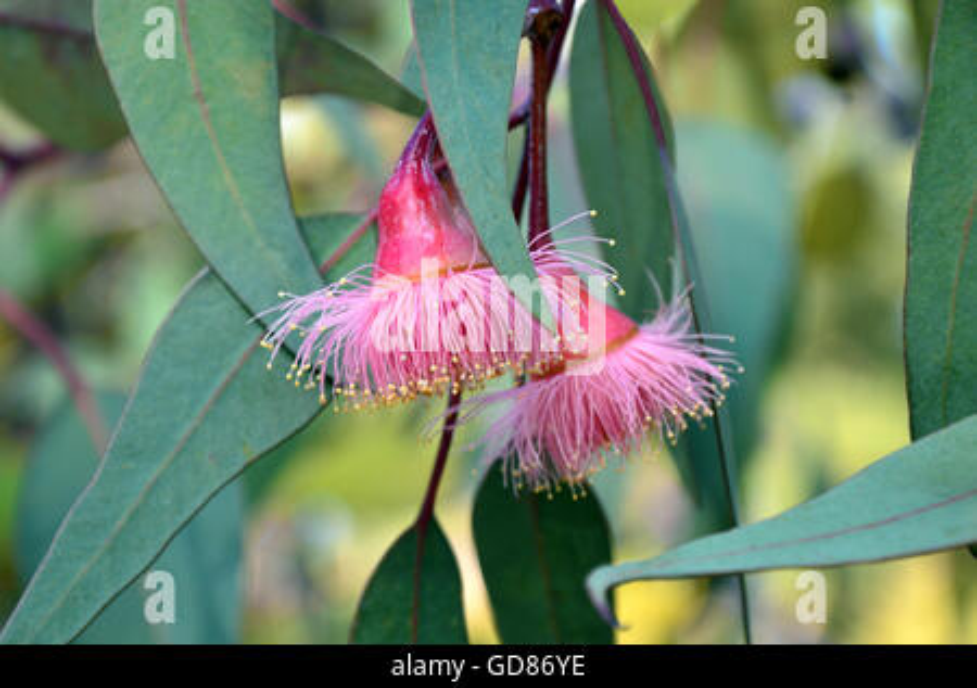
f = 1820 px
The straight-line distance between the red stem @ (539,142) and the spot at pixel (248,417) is 2.0 inches.
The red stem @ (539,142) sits 9.2 inches from the camera.
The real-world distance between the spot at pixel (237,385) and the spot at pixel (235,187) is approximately 1.0 inches.
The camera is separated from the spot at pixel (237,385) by 9.3 inches.
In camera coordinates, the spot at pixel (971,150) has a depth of 9.0 inches.
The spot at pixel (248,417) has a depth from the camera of 9.2 inches.
